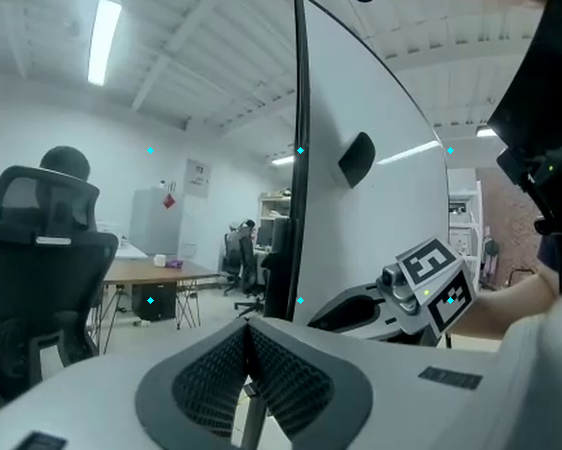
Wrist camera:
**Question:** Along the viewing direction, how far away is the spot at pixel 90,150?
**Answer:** about 1.79 m

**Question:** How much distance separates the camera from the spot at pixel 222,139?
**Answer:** about 3.38 m

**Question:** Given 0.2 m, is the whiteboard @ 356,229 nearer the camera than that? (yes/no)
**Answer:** no

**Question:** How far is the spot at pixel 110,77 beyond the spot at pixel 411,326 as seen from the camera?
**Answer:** about 1.41 m

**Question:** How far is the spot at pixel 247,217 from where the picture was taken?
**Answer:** about 3.92 m

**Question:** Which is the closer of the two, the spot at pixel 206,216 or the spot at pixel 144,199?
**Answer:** the spot at pixel 144,199

